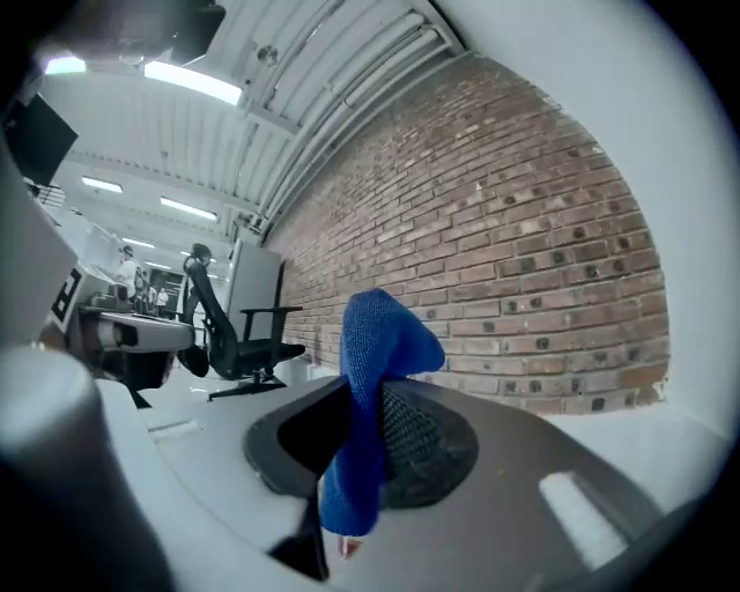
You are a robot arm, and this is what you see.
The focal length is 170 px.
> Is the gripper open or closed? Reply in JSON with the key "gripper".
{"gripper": "closed"}
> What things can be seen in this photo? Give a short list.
Brick wall, office chair, desk, ceiling lights, blue fabric item, gripper
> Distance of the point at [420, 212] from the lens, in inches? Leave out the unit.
28.1
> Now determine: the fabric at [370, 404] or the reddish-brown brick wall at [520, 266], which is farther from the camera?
reddish-brown brick wall
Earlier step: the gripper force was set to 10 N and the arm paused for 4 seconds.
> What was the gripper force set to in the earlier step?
The gripper force was set to 10 N.
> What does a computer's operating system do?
It manages the computer's hardware and lets other programs run on it.
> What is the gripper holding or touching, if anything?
A blue fabric item
